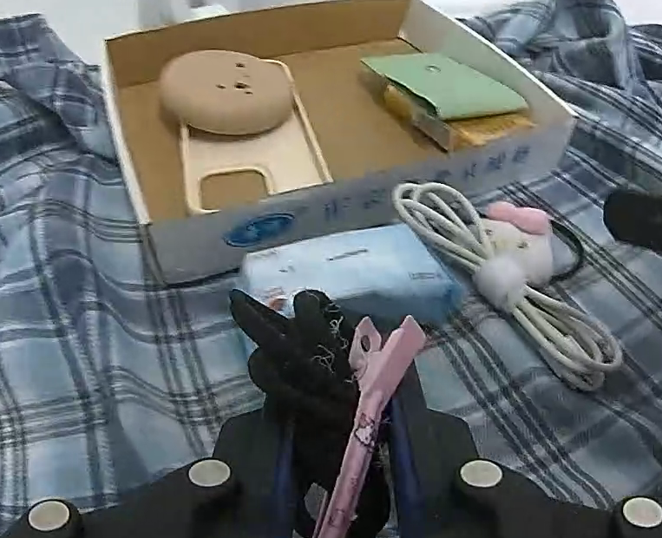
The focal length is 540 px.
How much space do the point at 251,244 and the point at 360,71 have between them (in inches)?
7.39

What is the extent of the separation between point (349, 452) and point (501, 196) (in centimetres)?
22.1

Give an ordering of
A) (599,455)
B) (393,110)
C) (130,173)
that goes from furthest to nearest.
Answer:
(393,110), (130,173), (599,455)

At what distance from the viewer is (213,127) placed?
279mm

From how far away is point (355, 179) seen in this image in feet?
0.739

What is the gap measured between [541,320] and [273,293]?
101 mm

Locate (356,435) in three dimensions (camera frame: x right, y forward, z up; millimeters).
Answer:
(4, 93, -30)

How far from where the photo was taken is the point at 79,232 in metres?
0.225

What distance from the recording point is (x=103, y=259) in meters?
0.226

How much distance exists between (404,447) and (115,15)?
0.486 metres

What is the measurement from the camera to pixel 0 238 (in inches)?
9.13

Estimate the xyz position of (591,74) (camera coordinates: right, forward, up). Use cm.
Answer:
(20.5, 36.4, 15.1)

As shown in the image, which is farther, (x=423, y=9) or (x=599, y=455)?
(x=423, y=9)

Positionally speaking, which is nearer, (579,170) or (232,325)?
(232,325)

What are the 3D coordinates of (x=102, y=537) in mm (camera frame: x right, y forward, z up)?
(-34, 67, -40)

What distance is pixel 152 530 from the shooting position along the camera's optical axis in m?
0.065

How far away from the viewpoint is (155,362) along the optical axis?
199 mm

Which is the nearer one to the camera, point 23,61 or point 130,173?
point 130,173

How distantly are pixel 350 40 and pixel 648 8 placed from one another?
612 millimetres

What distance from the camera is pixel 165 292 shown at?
0.749 feet

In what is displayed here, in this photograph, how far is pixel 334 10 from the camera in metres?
0.354

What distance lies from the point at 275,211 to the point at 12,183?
0.554ft

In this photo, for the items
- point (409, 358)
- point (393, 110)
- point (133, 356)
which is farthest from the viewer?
point (393, 110)
